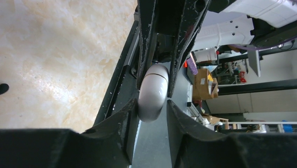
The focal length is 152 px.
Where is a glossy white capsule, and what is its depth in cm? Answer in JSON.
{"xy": [153, 87], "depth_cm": 12.0}
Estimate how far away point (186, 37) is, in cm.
12.5
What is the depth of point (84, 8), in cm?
36.7
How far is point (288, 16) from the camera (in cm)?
30.1
